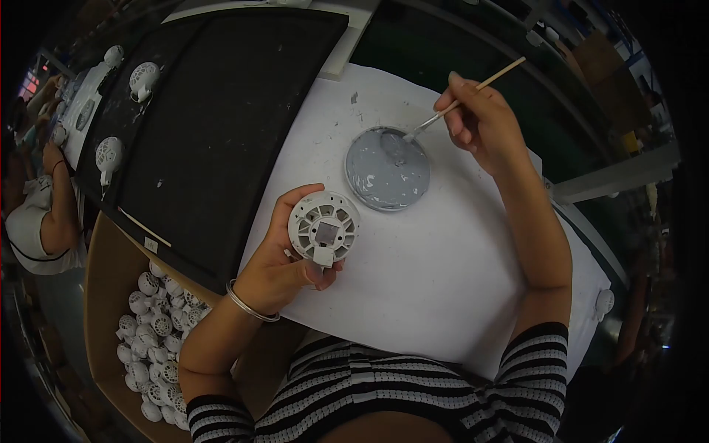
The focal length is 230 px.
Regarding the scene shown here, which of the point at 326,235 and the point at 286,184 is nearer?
the point at 326,235

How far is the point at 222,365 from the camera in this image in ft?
0.705

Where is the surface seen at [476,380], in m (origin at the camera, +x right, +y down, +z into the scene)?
(0.230, 0.268, 0.263)

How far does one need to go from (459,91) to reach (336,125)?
155 mm

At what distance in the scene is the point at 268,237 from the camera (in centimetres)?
19.1

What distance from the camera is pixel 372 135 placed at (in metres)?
0.252

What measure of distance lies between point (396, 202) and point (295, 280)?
0.448 feet

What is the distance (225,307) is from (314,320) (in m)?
0.102

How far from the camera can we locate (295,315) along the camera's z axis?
0.244 m

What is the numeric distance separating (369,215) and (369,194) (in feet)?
0.086

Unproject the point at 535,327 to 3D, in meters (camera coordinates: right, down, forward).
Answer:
(0.219, 0.118, 0.163)

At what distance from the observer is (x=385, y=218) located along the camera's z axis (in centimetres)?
25.9

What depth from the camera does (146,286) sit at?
41.2 centimetres

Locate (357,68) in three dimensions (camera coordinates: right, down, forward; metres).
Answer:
(0.023, -0.222, 0.272)

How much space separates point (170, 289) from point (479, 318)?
691 millimetres

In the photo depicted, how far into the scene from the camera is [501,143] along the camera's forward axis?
0.147m

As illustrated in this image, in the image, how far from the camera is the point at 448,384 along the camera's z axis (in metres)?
0.170

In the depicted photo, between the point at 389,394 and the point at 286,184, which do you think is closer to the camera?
the point at 389,394

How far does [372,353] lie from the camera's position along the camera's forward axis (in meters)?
0.302

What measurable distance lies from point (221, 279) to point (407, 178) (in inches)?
9.47
